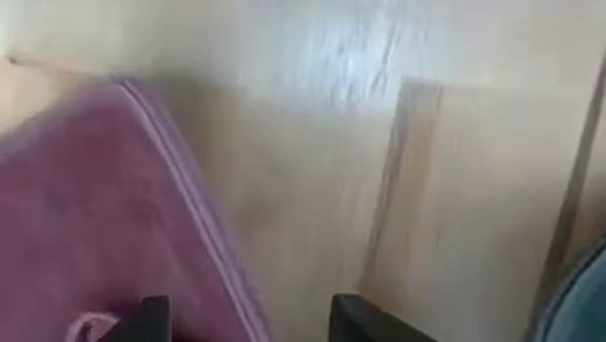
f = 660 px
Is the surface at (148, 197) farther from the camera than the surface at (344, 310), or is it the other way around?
the surface at (148, 197)

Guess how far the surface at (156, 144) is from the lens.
169 millimetres

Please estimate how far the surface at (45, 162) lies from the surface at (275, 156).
65 millimetres

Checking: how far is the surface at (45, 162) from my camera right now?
179 millimetres

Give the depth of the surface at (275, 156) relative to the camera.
185 millimetres

